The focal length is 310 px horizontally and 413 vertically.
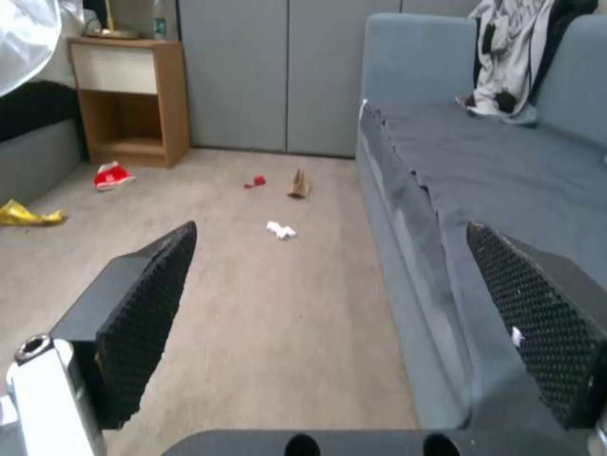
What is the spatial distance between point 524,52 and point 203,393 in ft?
4.452

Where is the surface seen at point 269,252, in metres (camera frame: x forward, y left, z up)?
(0.985, 0.111, -0.060)

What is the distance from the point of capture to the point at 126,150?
156.0 cm

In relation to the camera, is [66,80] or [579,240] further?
[66,80]

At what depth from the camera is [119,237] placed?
102.6 cm

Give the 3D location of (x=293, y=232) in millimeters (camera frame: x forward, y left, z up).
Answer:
(1086, 40, -14)

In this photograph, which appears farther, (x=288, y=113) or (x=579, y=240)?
(x=288, y=113)

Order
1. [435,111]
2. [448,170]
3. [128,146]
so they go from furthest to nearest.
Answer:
[128,146], [435,111], [448,170]

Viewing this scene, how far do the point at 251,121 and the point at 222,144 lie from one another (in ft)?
0.709

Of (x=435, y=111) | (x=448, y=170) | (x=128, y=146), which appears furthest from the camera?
(x=128, y=146)

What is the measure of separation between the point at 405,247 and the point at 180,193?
98.8 centimetres

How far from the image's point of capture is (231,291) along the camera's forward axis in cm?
82.3

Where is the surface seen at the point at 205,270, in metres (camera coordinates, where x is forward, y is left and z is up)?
(0.885, 0.284, -0.092)

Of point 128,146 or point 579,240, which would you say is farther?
point 128,146

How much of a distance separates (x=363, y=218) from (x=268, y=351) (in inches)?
26.76

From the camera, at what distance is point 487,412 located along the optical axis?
1.145 feet

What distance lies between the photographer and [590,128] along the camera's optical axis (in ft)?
3.037

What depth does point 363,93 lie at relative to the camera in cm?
149.0

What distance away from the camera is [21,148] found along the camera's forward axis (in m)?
1.169

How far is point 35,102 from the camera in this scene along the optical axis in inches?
48.95

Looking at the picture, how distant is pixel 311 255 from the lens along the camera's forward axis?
986 mm

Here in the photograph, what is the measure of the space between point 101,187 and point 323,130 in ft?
3.687

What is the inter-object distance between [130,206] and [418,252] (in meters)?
1.087
